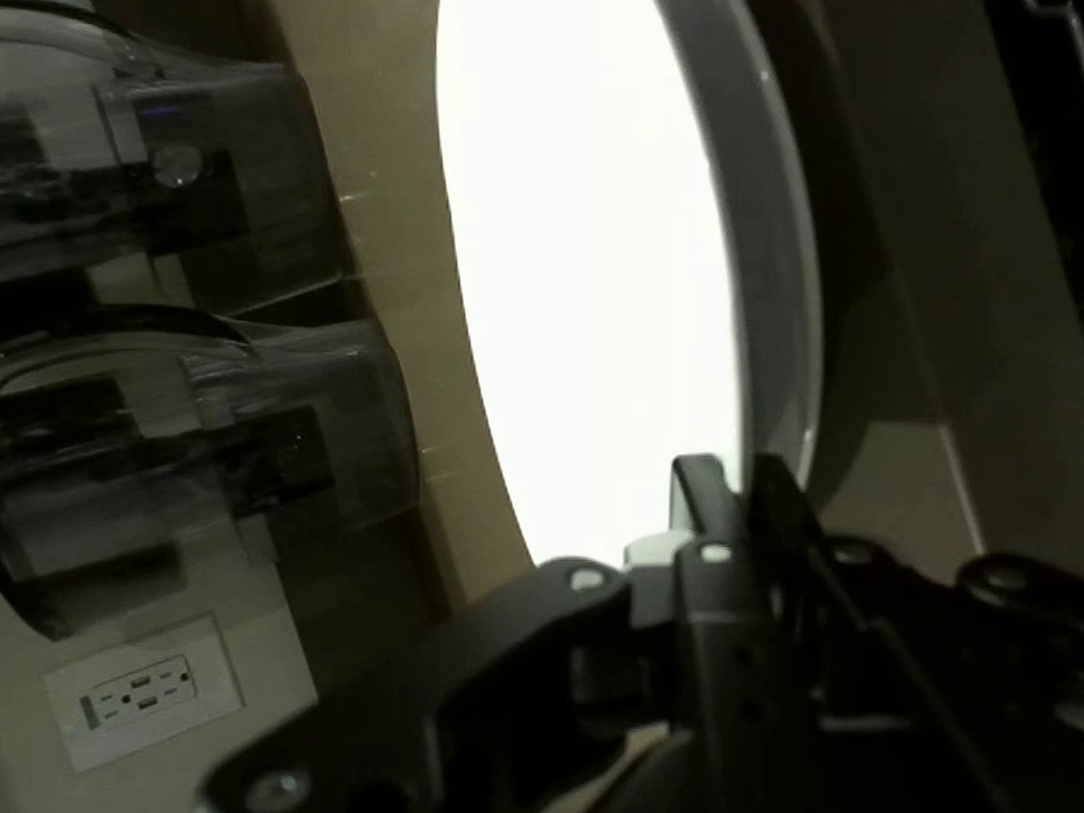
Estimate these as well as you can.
Estimate the camera's range to the wall outlet @ (147, 689). Measure in inches.
27.5 inches
How broad is the wall outlet @ (147, 689)? Measure in inches.
3.0 inches
